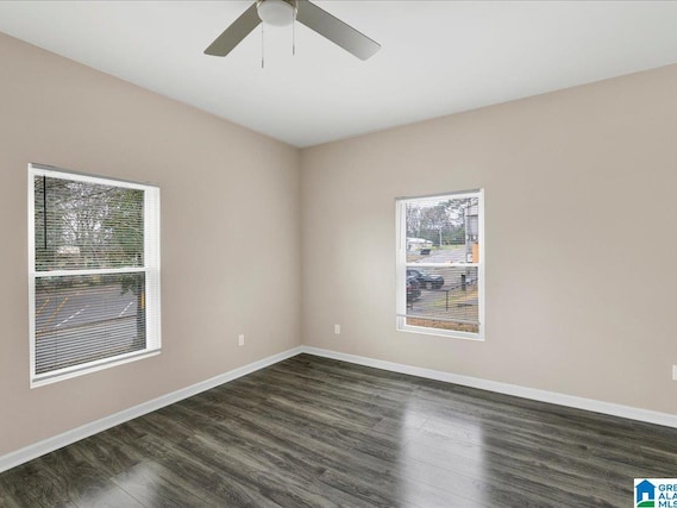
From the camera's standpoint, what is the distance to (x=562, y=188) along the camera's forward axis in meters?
3.22

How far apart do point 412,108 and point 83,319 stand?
3.56 metres

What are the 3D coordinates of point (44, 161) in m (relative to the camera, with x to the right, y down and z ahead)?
(-2.11, -0.66, 2.45)

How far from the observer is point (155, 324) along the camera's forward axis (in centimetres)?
319

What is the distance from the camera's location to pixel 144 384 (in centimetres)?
306

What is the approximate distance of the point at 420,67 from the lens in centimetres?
282

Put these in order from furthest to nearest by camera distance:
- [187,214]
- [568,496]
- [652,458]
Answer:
[187,214], [652,458], [568,496]

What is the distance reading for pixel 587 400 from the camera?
3131mm

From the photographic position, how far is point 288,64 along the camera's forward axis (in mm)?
2762

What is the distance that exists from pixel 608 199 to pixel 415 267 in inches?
73.4

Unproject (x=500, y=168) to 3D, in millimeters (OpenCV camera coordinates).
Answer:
(1604, -850, 3520)

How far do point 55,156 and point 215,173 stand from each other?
4.73 feet

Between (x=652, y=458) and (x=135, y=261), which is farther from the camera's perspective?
(x=135, y=261)

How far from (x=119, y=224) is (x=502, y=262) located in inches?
141

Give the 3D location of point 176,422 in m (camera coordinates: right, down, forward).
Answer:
(-1.35, 1.41, 2.89)

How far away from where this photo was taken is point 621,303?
118 inches

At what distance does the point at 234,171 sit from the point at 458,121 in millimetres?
2504

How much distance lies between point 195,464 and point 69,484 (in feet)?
2.38

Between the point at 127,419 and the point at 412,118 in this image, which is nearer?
the point at 127,419

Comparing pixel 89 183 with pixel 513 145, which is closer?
pixel 89 183

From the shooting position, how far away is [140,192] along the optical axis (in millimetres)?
3151

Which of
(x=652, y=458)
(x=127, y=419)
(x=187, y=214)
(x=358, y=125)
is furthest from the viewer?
(x=358, y=125)

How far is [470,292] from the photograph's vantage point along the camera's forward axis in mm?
3755
